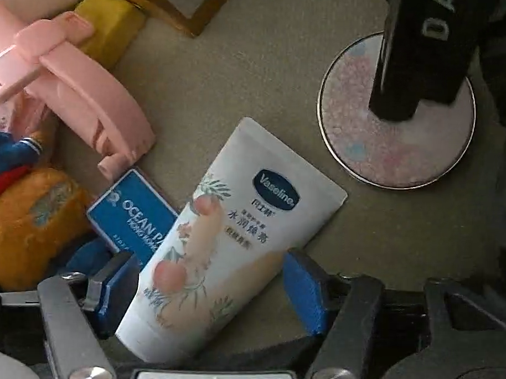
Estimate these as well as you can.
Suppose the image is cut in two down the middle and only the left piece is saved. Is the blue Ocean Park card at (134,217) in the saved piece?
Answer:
Yes
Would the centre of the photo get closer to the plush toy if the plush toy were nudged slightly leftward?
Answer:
No
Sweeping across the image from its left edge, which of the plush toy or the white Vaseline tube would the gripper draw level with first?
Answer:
The plush toy
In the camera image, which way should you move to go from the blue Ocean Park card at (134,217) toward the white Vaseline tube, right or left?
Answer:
Right
